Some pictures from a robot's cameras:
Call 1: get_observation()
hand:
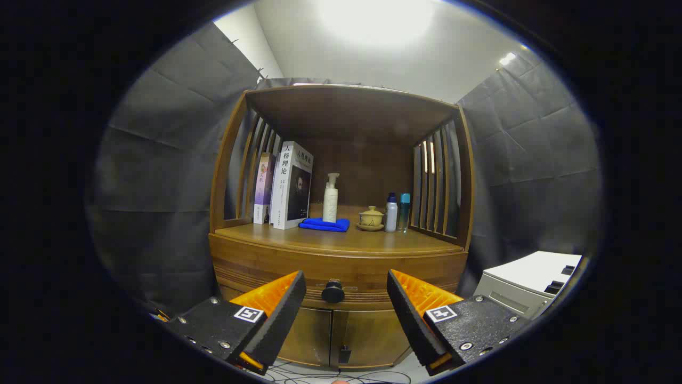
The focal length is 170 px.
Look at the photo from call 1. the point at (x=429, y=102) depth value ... 37 cm
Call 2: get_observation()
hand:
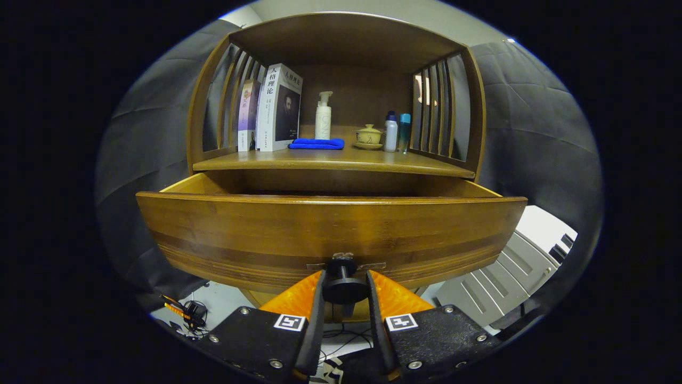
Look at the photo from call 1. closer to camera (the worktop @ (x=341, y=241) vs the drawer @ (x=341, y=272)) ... the drawer
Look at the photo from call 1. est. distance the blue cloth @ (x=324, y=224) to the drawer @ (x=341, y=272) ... 27 cm
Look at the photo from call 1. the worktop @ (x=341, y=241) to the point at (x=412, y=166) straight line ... 55 cm
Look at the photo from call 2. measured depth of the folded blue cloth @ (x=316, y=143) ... 48 cm
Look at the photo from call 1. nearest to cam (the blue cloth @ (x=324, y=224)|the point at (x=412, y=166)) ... the blue cloth @ (x=324, y=224)
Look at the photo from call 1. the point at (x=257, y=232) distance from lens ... 42 cm
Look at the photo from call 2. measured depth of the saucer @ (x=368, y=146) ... 51 cm
